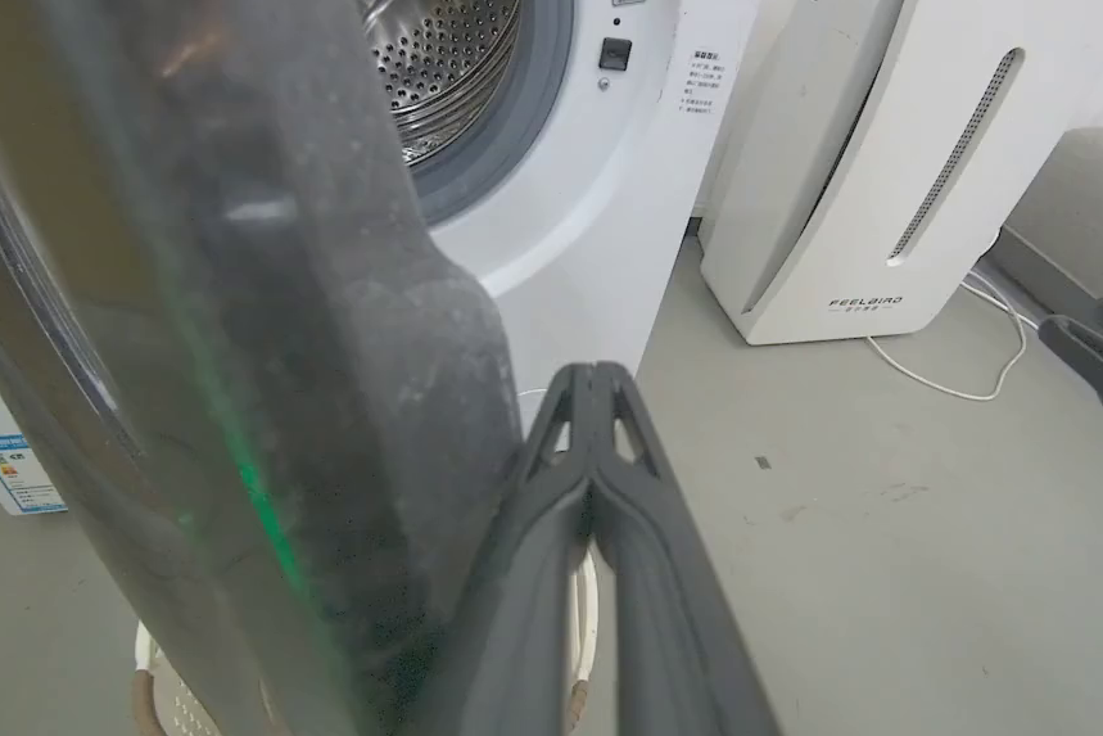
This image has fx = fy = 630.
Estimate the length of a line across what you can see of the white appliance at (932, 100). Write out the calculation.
Actual span ≈ 40.4 cm
Endpoints: (791, 18), (1041, 164)
Span in pixels = √((1041 − 791)² + (164 − 18)²) = 290 px
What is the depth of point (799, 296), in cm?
94.7
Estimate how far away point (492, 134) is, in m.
0.479
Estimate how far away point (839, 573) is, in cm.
73.3
